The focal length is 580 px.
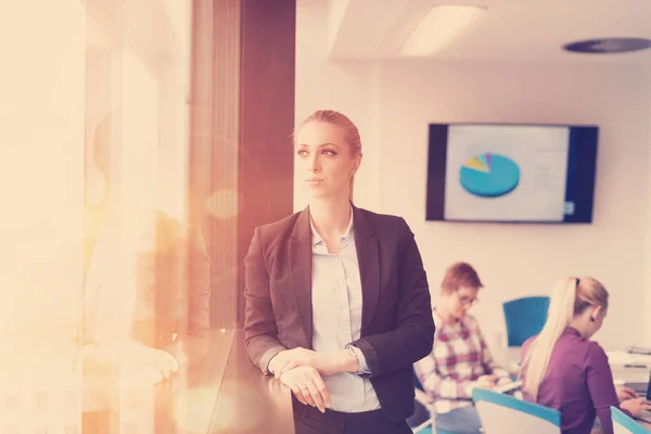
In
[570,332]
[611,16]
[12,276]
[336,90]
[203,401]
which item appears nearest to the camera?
[12,276]

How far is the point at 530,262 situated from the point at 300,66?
2.39m

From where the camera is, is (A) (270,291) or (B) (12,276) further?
(A) (270,291)

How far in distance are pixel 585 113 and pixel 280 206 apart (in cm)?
370

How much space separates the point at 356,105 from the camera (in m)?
4.50

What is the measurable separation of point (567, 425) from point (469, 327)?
864 millimetres

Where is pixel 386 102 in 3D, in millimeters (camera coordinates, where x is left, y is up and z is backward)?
(-473, 884, -4484)

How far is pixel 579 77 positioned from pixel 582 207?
1.04m

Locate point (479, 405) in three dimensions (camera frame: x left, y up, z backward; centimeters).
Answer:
(-62, -76, -234)

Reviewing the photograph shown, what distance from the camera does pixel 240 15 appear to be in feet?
5.76

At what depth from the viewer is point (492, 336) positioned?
15.1ft

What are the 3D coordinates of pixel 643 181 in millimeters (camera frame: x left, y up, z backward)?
(-2574, 285, -4695)

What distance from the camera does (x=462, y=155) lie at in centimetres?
454

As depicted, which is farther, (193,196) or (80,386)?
(193,196)

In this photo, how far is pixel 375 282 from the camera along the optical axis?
127 cm

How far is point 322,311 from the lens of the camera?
126 cm

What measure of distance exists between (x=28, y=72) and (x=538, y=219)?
4.52 metres

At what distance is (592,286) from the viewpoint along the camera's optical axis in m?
2.59

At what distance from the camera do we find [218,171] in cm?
198

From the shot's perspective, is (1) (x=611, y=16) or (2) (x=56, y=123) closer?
(2) (x=56, y=123)

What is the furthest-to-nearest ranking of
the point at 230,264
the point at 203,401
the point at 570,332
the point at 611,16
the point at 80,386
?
1. the point at 611,16
2. the point at 570,332
3. the point at 230,264
4. the point at 203,401
5. the point at 80,386

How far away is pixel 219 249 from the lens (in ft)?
6.63

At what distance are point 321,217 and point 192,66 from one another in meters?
1.11
